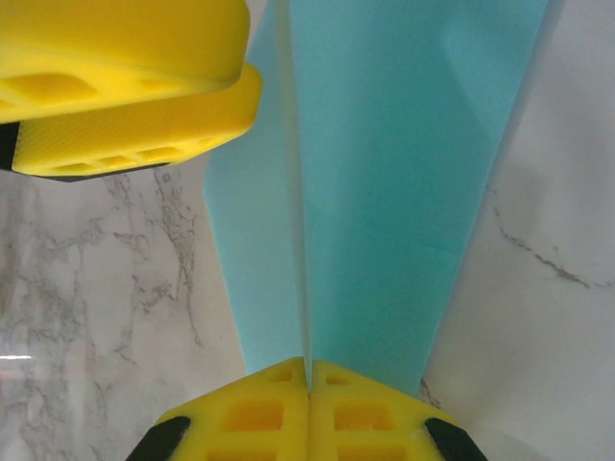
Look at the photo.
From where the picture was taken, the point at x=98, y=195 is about 19.1cm away.
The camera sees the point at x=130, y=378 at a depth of 14.6cm.
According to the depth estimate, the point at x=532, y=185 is 8.0cm from the camera.
